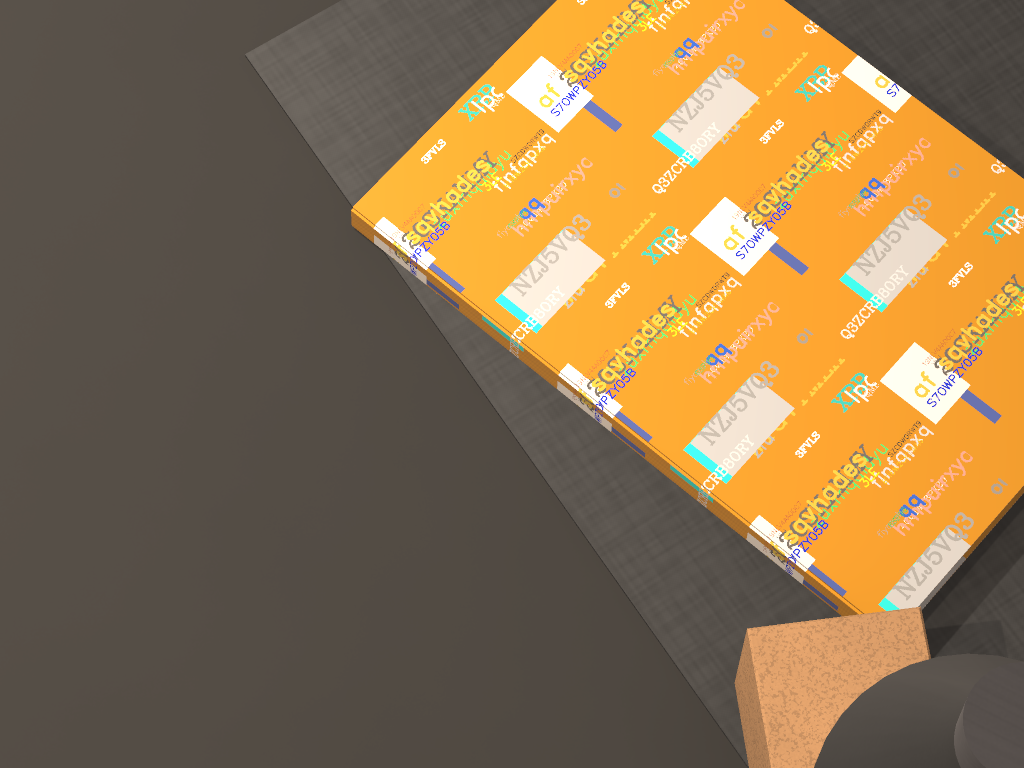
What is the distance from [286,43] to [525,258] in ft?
0.40

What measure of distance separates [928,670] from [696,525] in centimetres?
28.1

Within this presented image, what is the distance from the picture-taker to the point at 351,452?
1.19m

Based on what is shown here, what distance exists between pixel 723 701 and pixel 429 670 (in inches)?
3.80

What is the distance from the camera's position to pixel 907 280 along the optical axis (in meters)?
1.21

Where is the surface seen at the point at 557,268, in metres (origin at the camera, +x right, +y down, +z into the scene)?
(0.015, -0.039, 1.205)

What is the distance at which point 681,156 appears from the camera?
1222 mm

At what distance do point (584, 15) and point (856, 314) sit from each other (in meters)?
0.15

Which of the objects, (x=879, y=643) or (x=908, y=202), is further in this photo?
(x=908, y=202)

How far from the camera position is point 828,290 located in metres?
1.20

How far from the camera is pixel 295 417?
1.20 m

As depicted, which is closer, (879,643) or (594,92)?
(879,643)

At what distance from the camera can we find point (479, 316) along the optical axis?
1.20 metres

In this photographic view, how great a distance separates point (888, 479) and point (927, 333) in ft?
0.18

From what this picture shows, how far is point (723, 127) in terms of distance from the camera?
122.7cm

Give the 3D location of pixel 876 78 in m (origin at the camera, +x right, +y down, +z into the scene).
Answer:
(0.127, -0.106, 1.235)

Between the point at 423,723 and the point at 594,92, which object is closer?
the point at 423,723

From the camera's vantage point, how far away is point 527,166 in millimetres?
1220

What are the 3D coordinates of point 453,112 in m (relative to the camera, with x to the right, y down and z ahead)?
(-0.020, -0.094, 1.228)

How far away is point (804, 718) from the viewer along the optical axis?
1.10 meters

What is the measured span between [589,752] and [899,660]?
0.364 feet
